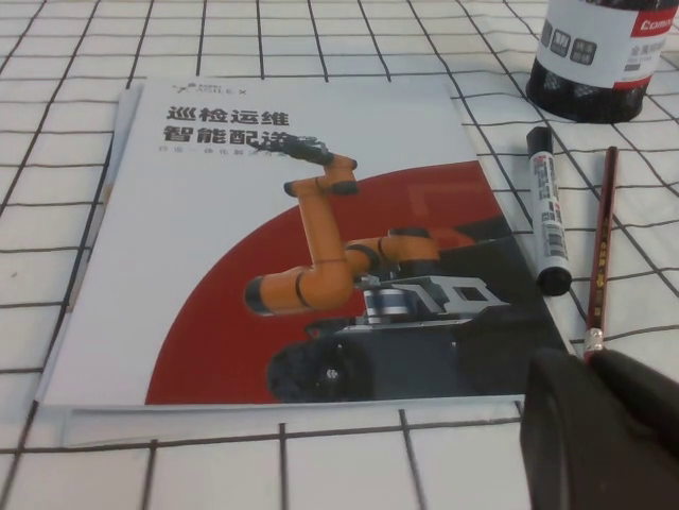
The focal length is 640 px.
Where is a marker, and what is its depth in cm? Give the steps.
Pixel: (550, 208)
Edges: (533, 212), (560, 211)
Apparent size = sqrt((560 - 533)^2 + (212 - 211)^2) = 27 px
Actual size ≈ 1.4 cm
Depth = focal length * actual size / apparent size = 640 * 1.4 / 27 = 33.2 cm
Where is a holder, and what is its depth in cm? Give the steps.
Pixel: (606, 64)
Edges: (540, 37), (655, 68)
Apparent size = sqrt((655 - 540)^2 + (68 - 37)^2) = 119 px
Actual size ≈ 7.7 cm
Depth = focal length * actual size / apparent size = 640 * 7.7 / 119 = 41.4 cm
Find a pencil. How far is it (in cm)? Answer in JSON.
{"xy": [601, 249], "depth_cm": 33.4}
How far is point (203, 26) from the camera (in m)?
0.56
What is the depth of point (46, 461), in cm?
23.4
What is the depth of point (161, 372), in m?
0.26
